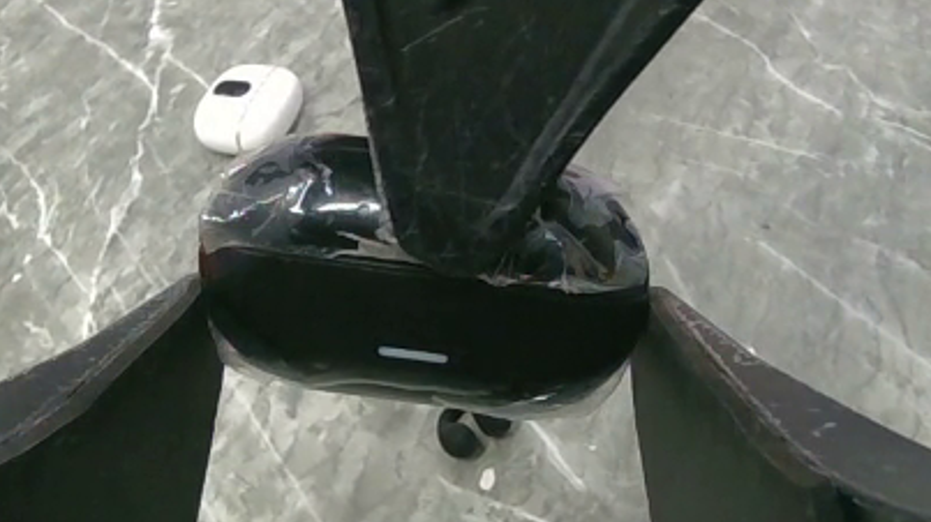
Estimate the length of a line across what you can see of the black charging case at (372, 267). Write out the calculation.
True size ≈ 6.4 cm
Opposite edges: (201, 245), (648, 303)
Size in the image = sqrt((648 - 201)^2 + (303 - 245)^2) = 451 px
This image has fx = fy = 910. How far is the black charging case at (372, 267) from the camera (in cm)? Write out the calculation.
Distance = focal length * true size / size in the image = 910 * 6.4 / 451 = 12.9 cm
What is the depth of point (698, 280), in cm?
36.2
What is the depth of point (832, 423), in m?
0.09
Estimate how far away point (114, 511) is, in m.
0.10
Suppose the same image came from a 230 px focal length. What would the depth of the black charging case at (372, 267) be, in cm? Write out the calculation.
Distance = focal length * true size / size in the image = 230 * 6.4 / 451 = 3.3 cm
